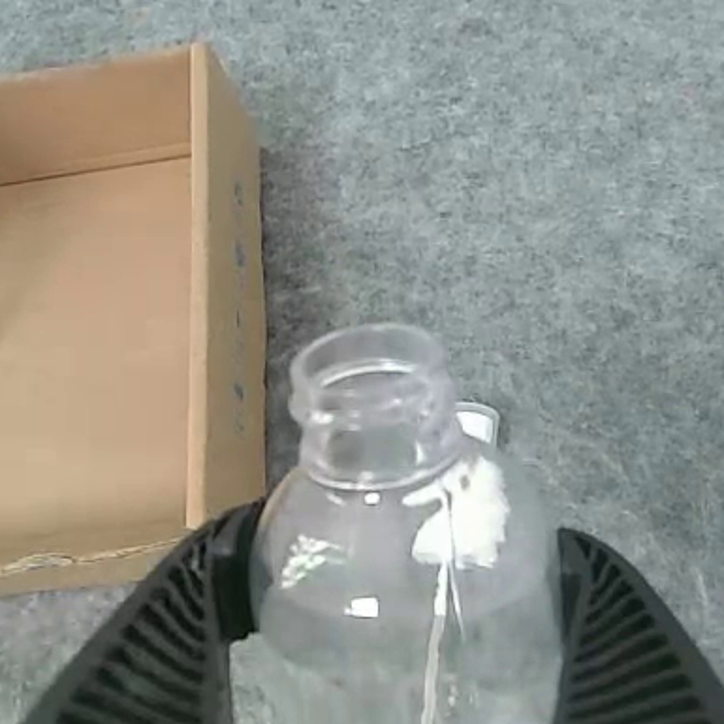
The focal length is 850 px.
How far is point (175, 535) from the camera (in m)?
0.276
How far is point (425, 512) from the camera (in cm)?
12.0
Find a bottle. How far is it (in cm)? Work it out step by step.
Pixel: (407, 561)
Edge pixels: (264, 591), (557, 591)
Size in the image = 557 − 264 = 293 px
Real size ≈ 4.2 cm
Distance from the camera = focal length × real size / size in the image = 850 × 4.2 / 293 = 12.2 cm
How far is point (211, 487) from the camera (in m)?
0.221
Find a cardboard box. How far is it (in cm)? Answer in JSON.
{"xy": [106, 425], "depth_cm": 29.2}
